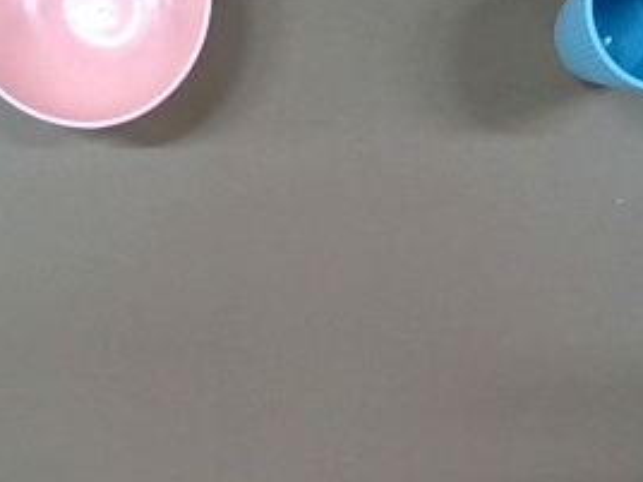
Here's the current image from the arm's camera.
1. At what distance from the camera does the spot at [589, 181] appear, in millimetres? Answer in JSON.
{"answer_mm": 555}
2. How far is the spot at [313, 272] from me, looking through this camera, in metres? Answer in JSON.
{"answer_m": 0.556}
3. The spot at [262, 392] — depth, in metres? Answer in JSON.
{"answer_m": 0.560}
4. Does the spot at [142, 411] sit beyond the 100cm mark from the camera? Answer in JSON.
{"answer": false}
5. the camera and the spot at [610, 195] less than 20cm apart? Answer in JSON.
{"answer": false}
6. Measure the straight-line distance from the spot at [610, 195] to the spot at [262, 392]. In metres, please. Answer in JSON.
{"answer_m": 0.237}
